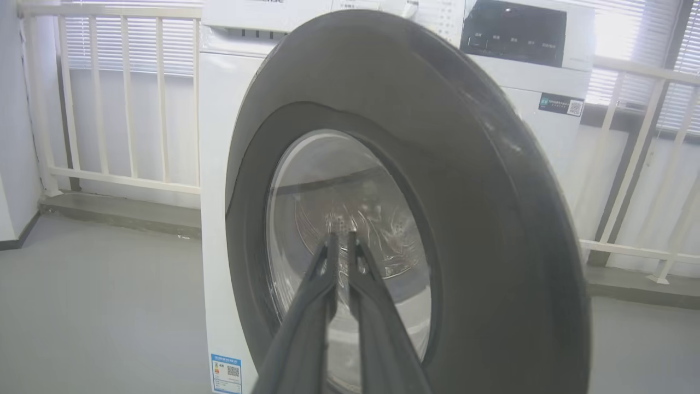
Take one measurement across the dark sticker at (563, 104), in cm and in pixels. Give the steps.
Actual size ~ 6.5 cm
Endpoints: (540, 100), (583, 108)
Size in the image = sqrt((583 - 540)**2 + (108 - 100)**2) = 44 px
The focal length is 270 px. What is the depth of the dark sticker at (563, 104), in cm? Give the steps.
Distance from the camera = focal length * actual size / size in the image = 270 * 6.5 / 44 = 39.9 cm
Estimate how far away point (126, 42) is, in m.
1.206
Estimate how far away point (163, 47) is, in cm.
121.1
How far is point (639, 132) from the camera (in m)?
1.202
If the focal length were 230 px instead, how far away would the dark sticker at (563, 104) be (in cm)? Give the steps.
Distance from the camera = focal length * actual size / size in the image = 230 * 6.5 / 44 = 34.0 cm
